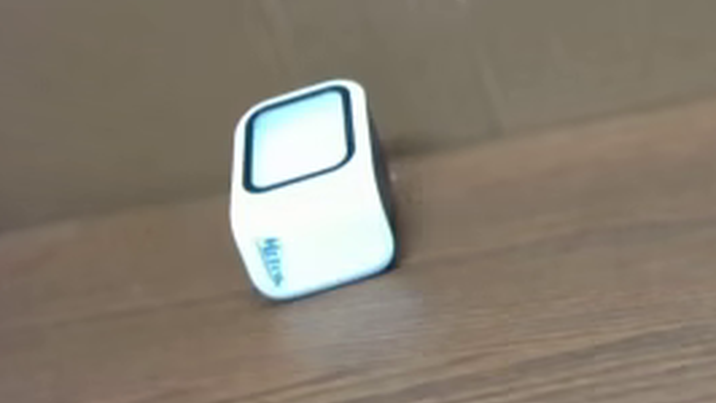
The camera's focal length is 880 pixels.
Is distance camera to point (235, 108) smaller than 32 cm? (yes/no)

No

I'd like to know the distance between point (407, 68) and point (235, 108). [cm] Reply in plain English.

The real-world distance between point (407, 68) and point (235, 108) is approximately 15.1 cm.

What's the as-the-crow-flies distance from point (302, 14) to point (364, 63), in cm? Reply in plain English.

distance from point (302, 14) to point (364, 63) is roughly 5.7 cm

What distance is point (472, 132) from the camera at, in cm? Reply in plain English.

In this image, the depth of point (472, 132) is roughly 66.2 cm.

Point (472, 132) to point (213, 275), how far, in cm? Reply in plain English.

Point (472, 132) and point (213, 275) are 21.4 cm apart.

Looking at this photo, what's the depth of point (302, 14), in cm? Reply in plain English.

Relative to the camera, point (302, 14) sits at a depth of 65.6 cm.

